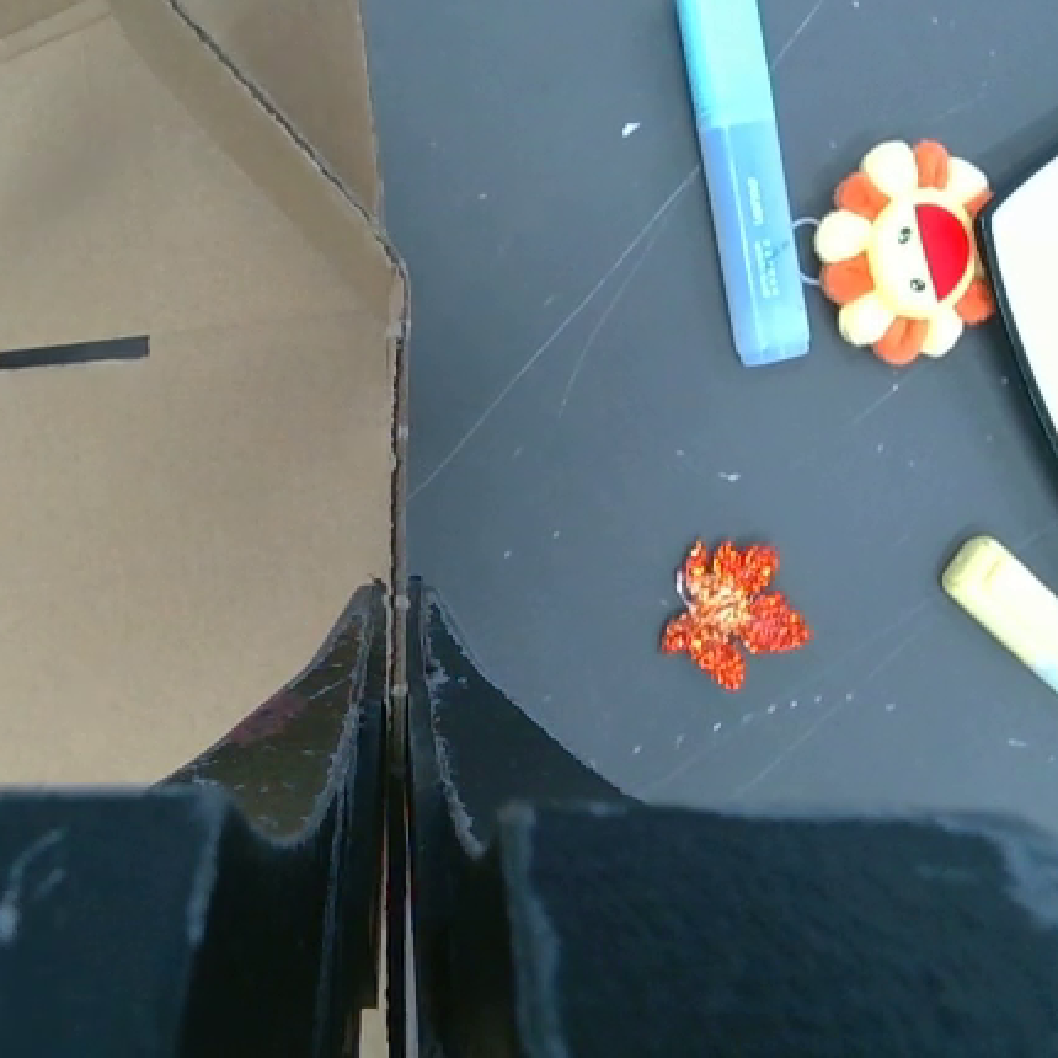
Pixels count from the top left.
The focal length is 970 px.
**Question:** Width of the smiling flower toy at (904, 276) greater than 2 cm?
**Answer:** yes

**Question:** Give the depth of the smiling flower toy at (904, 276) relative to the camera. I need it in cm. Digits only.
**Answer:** 29.3

